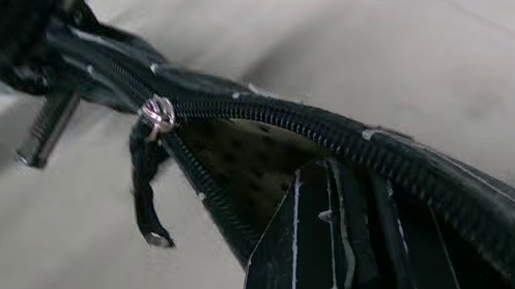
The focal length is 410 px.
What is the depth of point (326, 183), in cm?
7.5
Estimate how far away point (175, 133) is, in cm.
11.0
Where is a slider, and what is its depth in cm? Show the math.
Position in the image: (159, 116)
Endpoints: (149, 99), (166, 133)
Size in pixels = √((166 − 149)² + (133 − 99)²) = 38 px
True size ≈ 1.0 cm
Distance from the camera = focal length × true size / size in pixels = 410 × 1.0 / 38 = 10.8 cm
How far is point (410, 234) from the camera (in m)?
0.062
